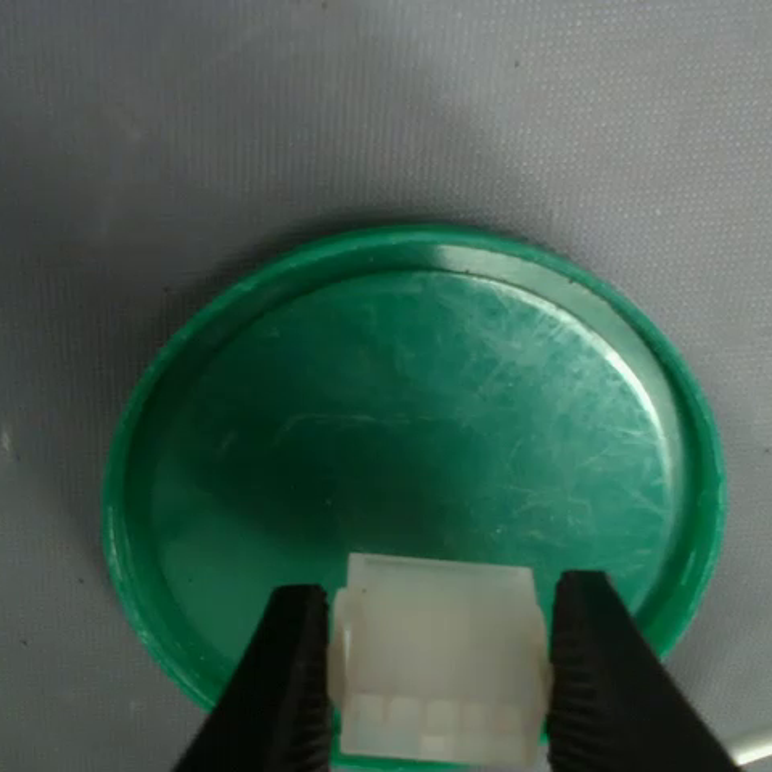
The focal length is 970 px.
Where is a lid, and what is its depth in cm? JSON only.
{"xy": [409, 417], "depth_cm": 13.6}
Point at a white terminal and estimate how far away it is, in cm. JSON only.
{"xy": [441, 655], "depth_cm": 11.5}
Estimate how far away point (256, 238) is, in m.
0.13
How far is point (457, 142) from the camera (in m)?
0.12
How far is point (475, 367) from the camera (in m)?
0.13
